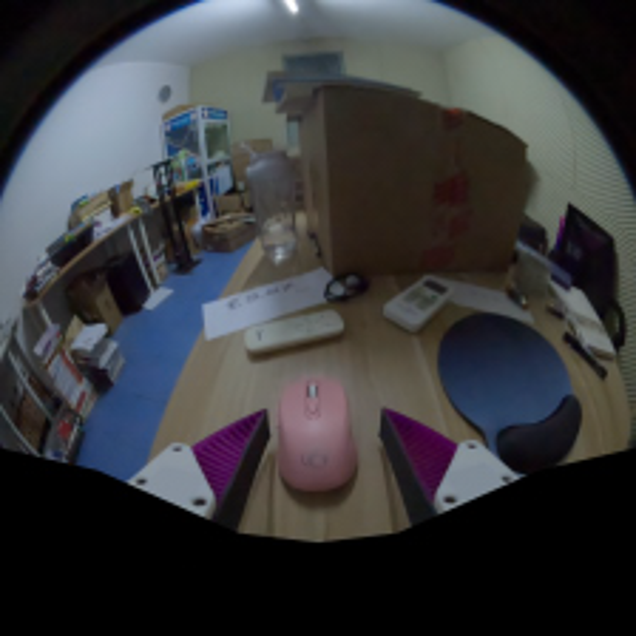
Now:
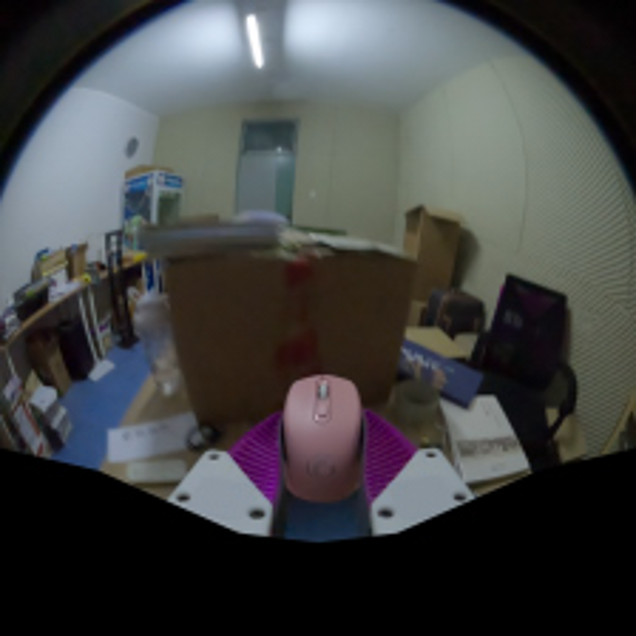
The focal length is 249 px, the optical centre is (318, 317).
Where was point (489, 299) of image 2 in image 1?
[550, 227]
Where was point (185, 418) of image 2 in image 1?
[316, 275]
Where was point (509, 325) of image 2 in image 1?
[570, 254]
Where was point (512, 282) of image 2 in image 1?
[573, 212]
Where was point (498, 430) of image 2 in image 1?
[591, 314]
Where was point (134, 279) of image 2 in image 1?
[187, 208]
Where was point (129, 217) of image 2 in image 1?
[173, 152]
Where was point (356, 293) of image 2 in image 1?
[493, 151]
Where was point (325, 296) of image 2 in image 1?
[473, 145]
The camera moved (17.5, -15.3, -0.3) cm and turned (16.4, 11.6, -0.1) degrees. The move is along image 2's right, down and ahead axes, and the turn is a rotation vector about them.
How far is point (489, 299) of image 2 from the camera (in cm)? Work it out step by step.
Same point in image 1: (550, 227)
Lens distortion: too large to triangulate
Depth by eye: about 160.6 cm
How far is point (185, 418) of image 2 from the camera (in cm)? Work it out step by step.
Same point in image 1: (316, 275)
Lens distortion: too large to triangulate
Depth by eye: about 41.7 cm
